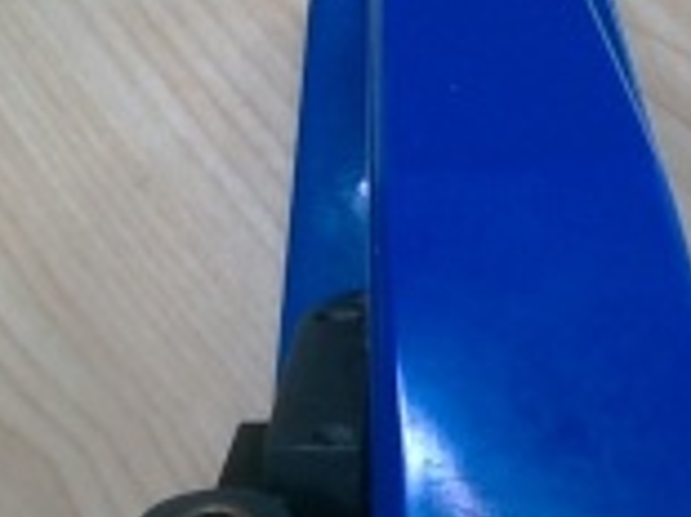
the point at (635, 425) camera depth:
0.071 meters
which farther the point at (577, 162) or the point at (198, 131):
The point at (198, 131)
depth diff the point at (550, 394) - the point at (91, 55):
-0.099 meters
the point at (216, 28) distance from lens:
0.173 meters
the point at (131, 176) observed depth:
0.158 meters
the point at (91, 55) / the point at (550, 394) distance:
0.124 meters
